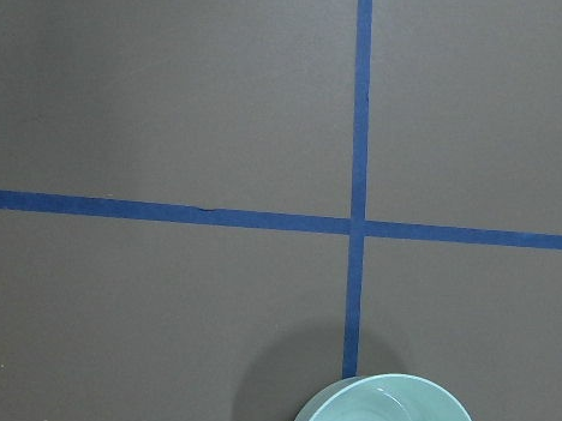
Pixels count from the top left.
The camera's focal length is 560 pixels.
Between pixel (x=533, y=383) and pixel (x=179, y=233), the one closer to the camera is pixel (x=179, y=233).
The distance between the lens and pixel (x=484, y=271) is 0.369 m.
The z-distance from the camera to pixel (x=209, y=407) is 0.318 m.
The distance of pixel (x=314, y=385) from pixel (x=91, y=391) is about 0.128 m.
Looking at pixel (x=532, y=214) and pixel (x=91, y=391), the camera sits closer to pixel (x=91, y=391).
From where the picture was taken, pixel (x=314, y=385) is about 0.335 m away.
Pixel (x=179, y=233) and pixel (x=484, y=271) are 0.203 m apart.
